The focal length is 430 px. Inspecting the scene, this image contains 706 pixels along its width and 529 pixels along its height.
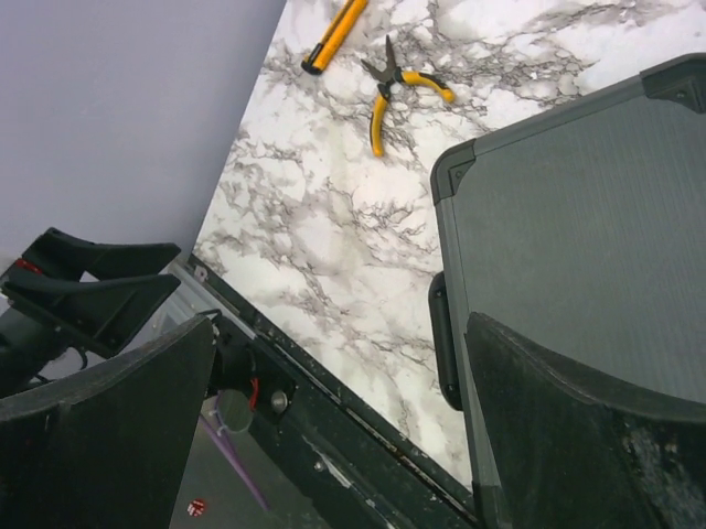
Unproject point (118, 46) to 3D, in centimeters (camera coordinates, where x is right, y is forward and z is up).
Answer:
(-33.8, 60.6, 31.4)

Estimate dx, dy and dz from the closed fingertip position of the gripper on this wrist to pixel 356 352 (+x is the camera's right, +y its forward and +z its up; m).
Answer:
(0.006, 0.376, -0.083)

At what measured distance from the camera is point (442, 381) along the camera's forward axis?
0.430 meters

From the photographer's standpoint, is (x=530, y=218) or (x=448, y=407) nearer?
(x=530, y=218)

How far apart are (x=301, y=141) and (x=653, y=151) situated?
46.3 cm

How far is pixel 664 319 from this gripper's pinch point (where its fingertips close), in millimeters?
225

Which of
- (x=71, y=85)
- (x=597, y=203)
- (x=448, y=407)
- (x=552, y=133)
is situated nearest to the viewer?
(x=597, y=203)

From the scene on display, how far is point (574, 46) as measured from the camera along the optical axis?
0.412 metres

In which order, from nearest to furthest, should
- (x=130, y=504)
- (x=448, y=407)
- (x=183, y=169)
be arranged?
(x=130, y=504)
(x=448, y=407)
(x=183, y=169)

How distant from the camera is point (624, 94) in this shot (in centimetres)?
29.1

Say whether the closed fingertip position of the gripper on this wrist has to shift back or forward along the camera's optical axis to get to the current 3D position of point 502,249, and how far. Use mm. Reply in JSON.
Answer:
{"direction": "forward", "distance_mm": 180}

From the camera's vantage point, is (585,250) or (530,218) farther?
(530,218)

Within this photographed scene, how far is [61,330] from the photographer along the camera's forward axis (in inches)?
13.31

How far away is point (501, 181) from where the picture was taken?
33.6cm

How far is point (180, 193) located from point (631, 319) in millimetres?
706

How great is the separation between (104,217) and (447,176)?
0.578 meters

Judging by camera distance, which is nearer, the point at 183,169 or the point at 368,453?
the point at 368,453

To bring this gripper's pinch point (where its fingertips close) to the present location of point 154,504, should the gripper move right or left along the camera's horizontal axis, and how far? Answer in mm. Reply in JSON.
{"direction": "left", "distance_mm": 43}

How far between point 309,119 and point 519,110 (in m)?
0.308

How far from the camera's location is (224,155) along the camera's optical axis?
785 mm

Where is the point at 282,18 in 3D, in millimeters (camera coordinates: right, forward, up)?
(-120, 700, 408)

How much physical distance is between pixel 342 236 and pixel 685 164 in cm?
37.2

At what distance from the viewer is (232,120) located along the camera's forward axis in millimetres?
768

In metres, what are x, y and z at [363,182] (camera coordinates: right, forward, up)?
(0.009, 0.552, 0.109)

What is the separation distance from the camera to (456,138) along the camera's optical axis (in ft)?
1.569

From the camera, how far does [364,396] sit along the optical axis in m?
0.509

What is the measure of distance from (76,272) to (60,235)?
39 millimetres
